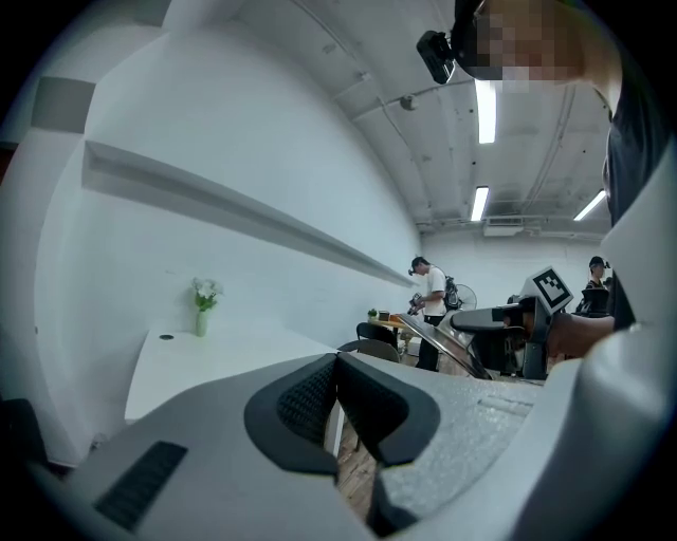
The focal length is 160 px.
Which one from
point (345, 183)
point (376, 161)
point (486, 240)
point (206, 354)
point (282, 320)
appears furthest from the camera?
point (486, 240)

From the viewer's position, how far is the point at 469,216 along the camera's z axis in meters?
3.602

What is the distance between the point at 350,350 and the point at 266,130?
1776 mm

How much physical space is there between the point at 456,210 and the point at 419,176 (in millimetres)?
2029

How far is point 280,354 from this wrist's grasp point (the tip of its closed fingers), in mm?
715

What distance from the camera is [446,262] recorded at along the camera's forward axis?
421.0cm

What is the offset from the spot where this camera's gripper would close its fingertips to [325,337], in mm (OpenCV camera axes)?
(-137, 594, 1344)

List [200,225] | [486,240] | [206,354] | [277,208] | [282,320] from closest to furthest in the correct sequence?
[206,354]
[200,225]
[277,208]
[282,320]
[486,240]

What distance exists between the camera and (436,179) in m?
2.685

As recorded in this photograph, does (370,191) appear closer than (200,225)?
No

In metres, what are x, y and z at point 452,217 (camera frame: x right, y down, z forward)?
(3.213, -1.508, 3.852)

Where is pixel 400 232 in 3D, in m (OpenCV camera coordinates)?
(1.168, -0.708, 2.876)

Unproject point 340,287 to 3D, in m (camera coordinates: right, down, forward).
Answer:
(0.013, 0.184, 1.628)

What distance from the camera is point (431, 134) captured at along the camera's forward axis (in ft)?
5.911

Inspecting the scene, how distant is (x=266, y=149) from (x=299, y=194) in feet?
1.191

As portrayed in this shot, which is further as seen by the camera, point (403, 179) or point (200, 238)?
point (403, 179)

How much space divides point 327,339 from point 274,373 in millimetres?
1537

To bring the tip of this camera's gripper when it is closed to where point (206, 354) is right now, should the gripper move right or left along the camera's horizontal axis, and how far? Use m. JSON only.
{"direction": "left", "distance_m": 0.538}

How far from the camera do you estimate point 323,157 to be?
46.94 inches

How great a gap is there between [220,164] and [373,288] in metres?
2.155

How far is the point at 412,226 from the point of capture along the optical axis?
377.0 centimetres

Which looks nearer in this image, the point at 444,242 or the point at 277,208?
the point at 277,208

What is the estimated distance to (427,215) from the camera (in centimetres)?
370.2

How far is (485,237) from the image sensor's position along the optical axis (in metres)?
3.703

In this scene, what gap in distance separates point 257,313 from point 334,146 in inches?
63.39

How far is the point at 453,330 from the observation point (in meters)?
0.213

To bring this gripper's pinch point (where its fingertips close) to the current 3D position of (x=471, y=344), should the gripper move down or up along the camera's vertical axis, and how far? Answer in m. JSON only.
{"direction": "down", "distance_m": 0.062}
